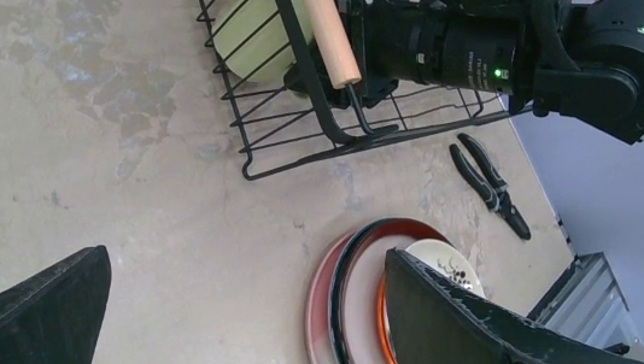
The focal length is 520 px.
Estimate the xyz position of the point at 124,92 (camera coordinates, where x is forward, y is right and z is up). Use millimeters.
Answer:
(437, -172, 78)

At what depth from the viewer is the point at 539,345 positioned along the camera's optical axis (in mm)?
83

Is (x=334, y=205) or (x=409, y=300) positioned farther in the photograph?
(x=334, y=205)

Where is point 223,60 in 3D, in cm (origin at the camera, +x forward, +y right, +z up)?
(46.9, -9.1, 11.1)

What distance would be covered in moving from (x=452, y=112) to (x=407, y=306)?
2.049ft

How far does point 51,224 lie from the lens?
37.6 cm

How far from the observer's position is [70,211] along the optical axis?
0.387 meters

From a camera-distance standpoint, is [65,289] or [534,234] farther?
[534,234]

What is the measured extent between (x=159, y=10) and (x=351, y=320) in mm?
341

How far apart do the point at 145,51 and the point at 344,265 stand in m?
0.270

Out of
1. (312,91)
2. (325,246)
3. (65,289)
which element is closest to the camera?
(65,289)

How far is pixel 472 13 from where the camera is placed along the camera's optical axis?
34.7cm

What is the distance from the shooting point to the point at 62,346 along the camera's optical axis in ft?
0.357

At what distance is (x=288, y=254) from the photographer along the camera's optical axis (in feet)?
1.648

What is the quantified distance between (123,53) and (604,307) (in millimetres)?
762

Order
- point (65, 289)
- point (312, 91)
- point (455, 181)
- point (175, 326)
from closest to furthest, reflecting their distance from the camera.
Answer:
1. point (65, 289)
2. point (312, 91)
3. point (175, 326)
4. point (455, 181)

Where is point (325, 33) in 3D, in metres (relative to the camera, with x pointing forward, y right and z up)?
(0.322, 0.001, 0.092)

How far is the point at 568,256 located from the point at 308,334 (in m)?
0.495

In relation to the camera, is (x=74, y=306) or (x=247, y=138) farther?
(x=247, y=138)

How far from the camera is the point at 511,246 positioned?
28.50 inches

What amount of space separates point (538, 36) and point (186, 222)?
0.302 m

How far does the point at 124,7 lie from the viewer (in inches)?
17.96

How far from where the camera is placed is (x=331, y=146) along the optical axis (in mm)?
570
